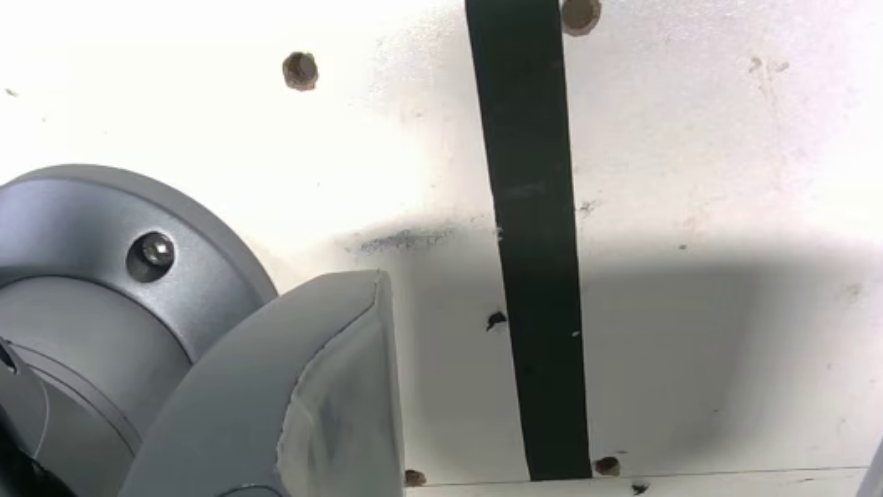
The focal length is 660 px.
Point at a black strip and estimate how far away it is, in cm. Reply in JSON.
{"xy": [512, 10], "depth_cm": 14.2}
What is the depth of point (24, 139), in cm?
17.4
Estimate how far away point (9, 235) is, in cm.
16.8
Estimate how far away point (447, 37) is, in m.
0.147
